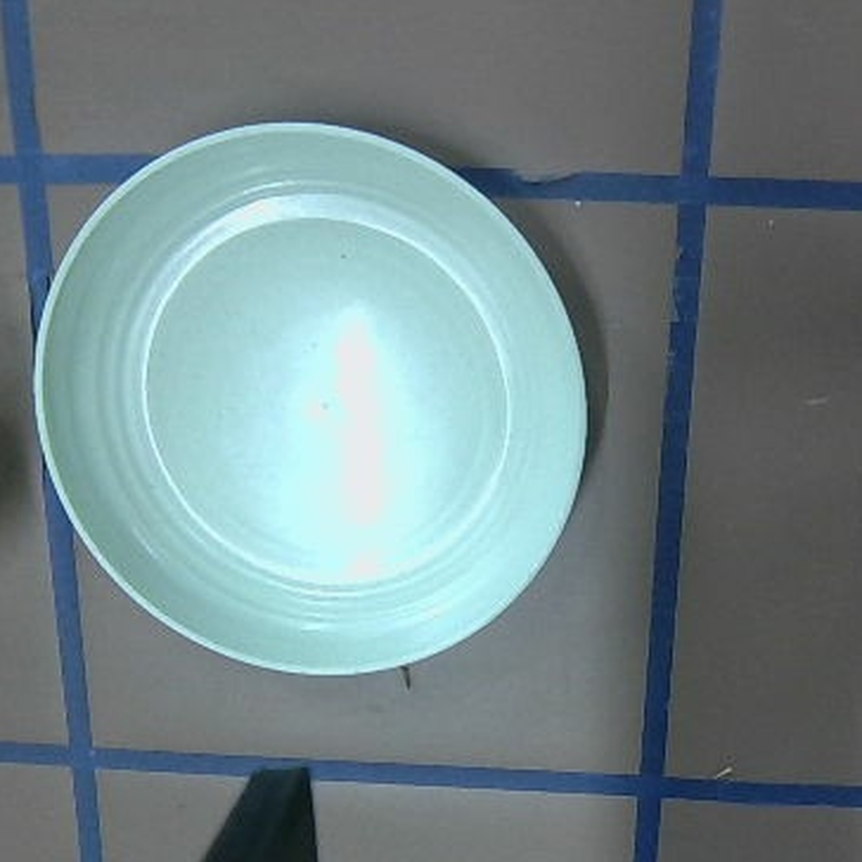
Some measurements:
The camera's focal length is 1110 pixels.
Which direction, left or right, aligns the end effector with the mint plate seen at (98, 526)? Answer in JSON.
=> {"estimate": "left"}
